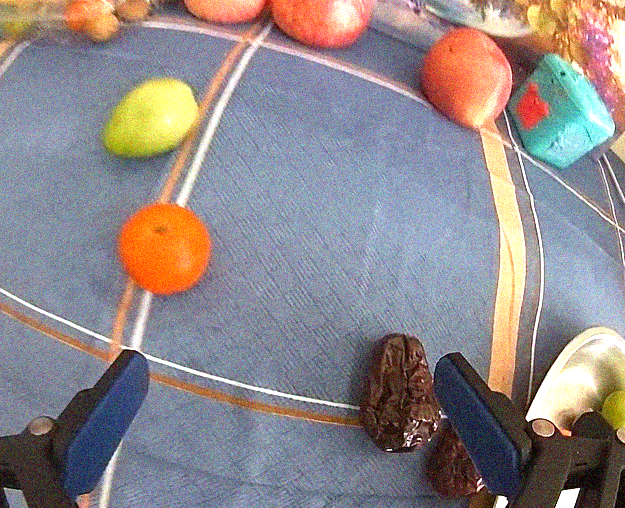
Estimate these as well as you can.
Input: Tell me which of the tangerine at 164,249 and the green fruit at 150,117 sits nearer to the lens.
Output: tangerine
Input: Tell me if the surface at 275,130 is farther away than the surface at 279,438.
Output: Yes.
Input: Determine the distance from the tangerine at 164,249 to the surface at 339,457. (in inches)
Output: 4.9
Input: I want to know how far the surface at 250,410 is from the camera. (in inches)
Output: 5.6
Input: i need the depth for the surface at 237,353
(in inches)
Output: 5.9
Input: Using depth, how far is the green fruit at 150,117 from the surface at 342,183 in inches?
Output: 4.4
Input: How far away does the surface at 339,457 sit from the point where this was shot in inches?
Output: 5.6
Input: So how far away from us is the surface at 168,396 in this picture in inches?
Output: 5.3
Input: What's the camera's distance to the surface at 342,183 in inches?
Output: 7.6
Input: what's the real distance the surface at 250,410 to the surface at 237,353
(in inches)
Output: 1.1
